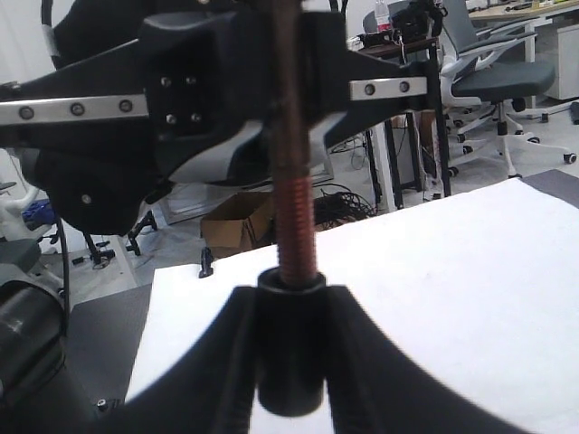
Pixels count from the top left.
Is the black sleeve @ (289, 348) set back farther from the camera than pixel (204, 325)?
No.
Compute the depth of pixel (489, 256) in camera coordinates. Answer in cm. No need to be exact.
Depth: 54 cm.
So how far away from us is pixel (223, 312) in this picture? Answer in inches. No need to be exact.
That's 4 in.
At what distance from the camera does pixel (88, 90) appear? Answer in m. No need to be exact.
Looks like 0.15 m.
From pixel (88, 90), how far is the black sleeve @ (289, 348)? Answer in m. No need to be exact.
approx 0.11 m
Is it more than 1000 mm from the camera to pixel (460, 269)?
No.
